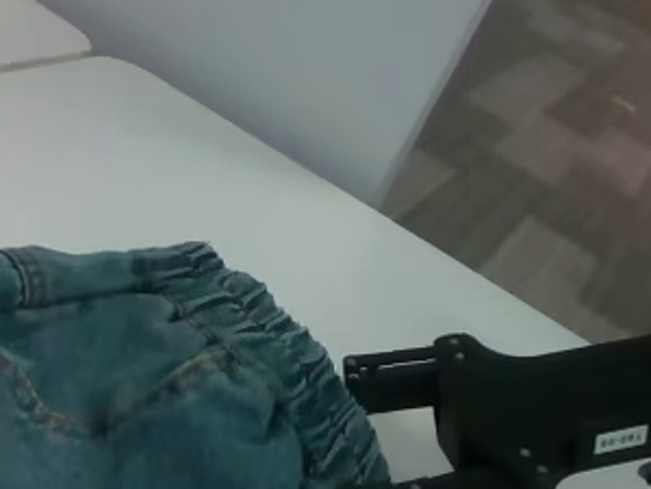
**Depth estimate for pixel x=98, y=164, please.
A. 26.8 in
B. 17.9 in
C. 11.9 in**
A. 26.8 in

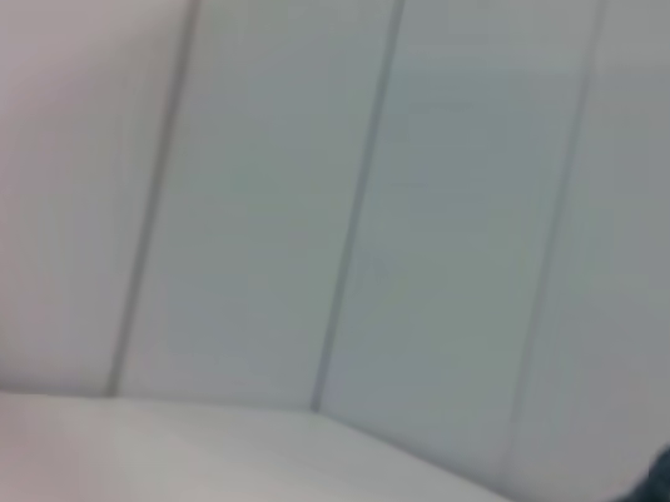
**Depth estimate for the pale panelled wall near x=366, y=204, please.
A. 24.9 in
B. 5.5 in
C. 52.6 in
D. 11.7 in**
C. 52.6 in

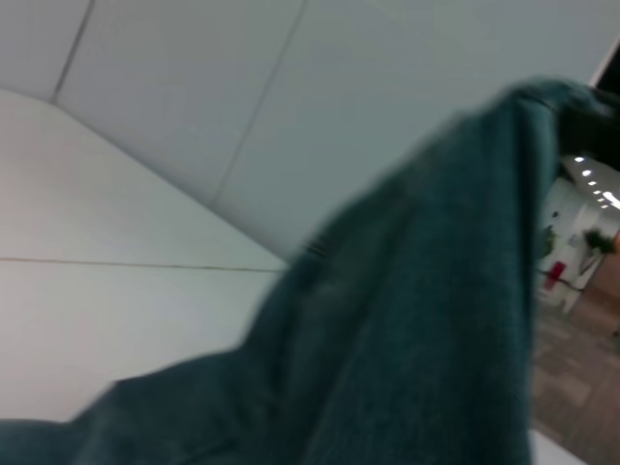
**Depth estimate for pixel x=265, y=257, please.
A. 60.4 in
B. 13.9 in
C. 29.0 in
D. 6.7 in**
C. 29.0 in

